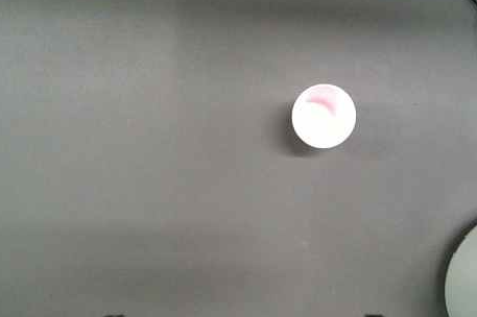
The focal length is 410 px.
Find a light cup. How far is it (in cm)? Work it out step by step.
Location: (324, 117)
Endpoints: (291, 116), (356, 116)
Apparent size = 356 - 291 = 65 px
Actual size ~ 8.6 cm
Depth = focal length * actual size / apparent size = 410 * 8.6 / 65 = 54.2 cm
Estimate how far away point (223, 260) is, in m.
0.601
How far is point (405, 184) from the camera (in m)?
0.582
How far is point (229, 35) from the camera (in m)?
0.552
